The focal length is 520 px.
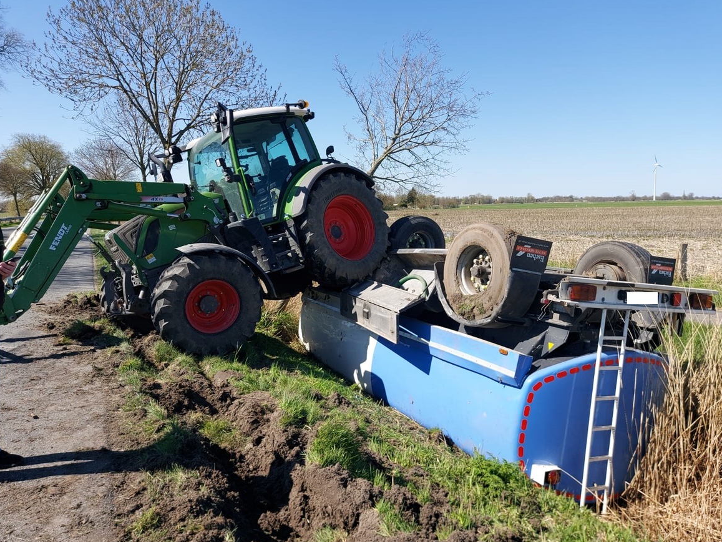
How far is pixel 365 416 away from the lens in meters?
4.79

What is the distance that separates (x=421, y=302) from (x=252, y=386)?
6.22 feet

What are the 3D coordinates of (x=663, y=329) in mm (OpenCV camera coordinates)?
(2618, 505, 4515)

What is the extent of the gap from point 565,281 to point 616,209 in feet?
206

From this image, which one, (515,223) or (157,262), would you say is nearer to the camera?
(157,262)

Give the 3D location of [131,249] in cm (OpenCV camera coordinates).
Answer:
(-278, -26, 633)

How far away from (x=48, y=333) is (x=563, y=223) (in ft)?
114

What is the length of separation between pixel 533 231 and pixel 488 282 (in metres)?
25.1

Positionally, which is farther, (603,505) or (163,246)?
(163,246)

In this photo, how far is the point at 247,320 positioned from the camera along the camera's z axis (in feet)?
20.3

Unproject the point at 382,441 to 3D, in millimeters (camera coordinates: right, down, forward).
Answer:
(174, 1397, 4279)

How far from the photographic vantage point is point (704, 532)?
3.18 metres

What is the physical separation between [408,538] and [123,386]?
3.31 metres

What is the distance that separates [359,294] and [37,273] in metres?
3.52

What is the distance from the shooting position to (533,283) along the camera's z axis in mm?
4302

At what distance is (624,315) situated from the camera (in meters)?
4.60

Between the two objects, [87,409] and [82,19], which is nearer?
[87,409]

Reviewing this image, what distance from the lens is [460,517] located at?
3198 mm

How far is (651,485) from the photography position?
12.4ft

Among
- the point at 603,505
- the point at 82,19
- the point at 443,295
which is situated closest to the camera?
the point at 603,505

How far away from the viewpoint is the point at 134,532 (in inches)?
108

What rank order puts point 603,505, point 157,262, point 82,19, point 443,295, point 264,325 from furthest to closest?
point 82,19 > point 264,325 > point 157,262 > point 443,295 > point 603,505

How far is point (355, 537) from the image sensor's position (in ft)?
9.50
